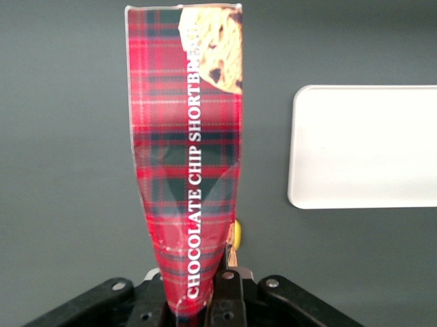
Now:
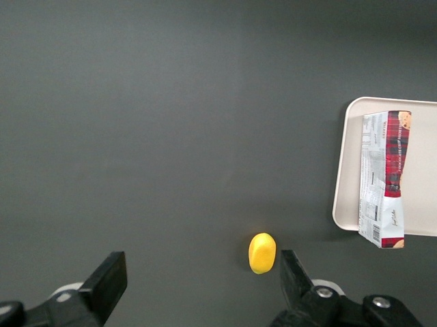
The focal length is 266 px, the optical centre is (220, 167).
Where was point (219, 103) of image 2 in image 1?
hidden
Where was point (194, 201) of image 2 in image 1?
hidden
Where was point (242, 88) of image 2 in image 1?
hidden
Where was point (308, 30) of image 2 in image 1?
[254, 29]
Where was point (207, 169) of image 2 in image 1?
hidden
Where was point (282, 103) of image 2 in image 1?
hidden
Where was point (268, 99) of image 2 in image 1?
hidden
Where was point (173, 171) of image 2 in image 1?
hidden
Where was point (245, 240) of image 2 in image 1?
hidden
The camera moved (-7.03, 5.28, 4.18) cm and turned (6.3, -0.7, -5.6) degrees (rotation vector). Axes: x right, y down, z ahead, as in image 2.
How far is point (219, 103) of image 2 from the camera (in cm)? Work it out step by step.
In image 1: hidden, so can't triangulate
Depth ≈ 51.0 cm
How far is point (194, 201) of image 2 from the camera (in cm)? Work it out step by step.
In image 1: hidden, so can't triangulate
Depth ≈ 53.7 cm
